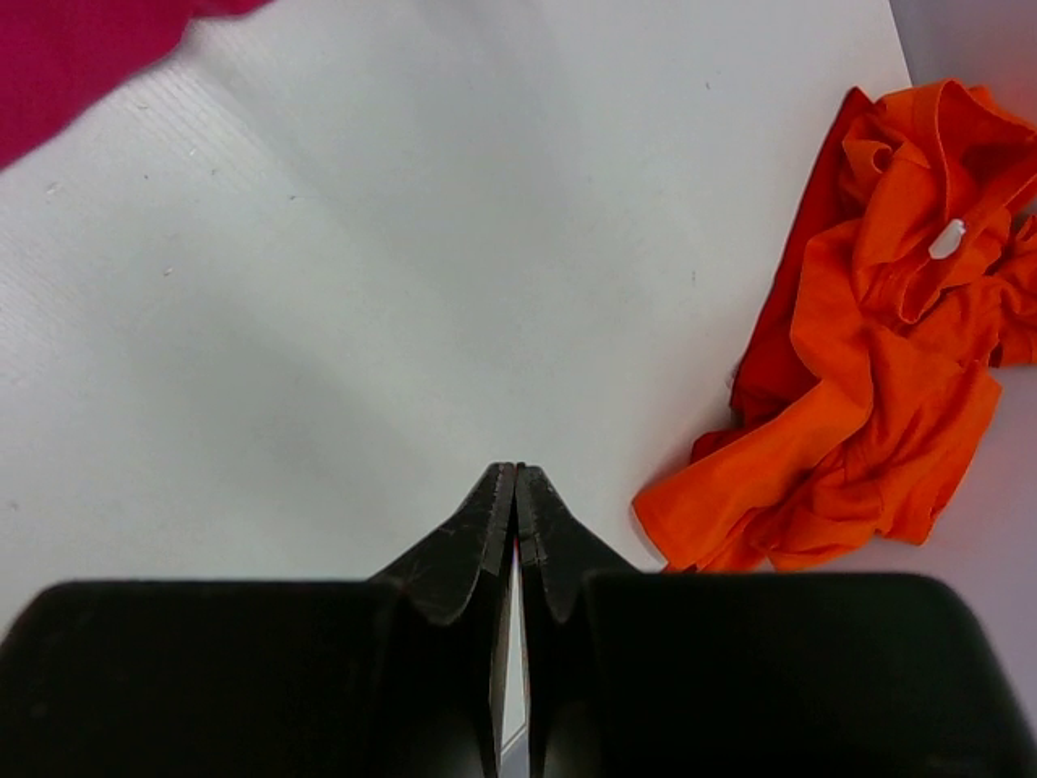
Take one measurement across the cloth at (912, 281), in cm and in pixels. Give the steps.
Physical span ≈ 34.0 cm
Edge pixels: (766, 558), (1003, 111)
Span in pixels = √((1003 - 766)² + (558 - 111)²) = 506 px
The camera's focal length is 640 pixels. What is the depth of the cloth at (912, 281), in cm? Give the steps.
Depth = focal length × physical span / span in pixels = 640 × 34.0 / 506 = 43.0 cm
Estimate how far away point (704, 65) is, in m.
0.40
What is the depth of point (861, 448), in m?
0.46
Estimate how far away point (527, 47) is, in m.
0.34
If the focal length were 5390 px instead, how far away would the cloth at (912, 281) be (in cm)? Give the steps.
Depth = focal length × physical span / span in pixels = 5390 × 34.0 / 506 = 362.2 cm
